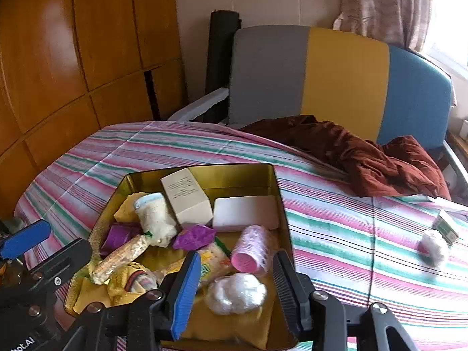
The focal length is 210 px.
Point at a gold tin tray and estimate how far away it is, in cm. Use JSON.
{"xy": [282, 207], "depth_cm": 26.8}
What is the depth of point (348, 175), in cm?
38.2
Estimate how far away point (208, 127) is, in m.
0.565
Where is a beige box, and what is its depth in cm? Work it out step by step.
Location: (185, 196)
Edge pixels: (171, 206), (204, 192)
Apparent span = sqrt((204 - 171)^2 + (206 - 192)^2) = 36 px
Real span: about 5.1 cm
Distance from the camera = focal length * real span / apparent span = 210 * 5.1 / 36 = 29.8 cm
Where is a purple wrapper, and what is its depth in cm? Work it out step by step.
Location: (193, 236)
Edge pixels: (174, 240), (215, 234)
Apparent span = sqrt((215 - 174)^2 + (240 - 234)^2) = 41 px
Real span: about 5.3 cm
Distance from the camera = focal length * real span / apparent span = 210 * 5.3 / 41 = 27.1 cm
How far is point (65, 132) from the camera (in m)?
0.644
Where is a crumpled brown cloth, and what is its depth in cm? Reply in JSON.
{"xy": [368, 161], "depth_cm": 33.6}
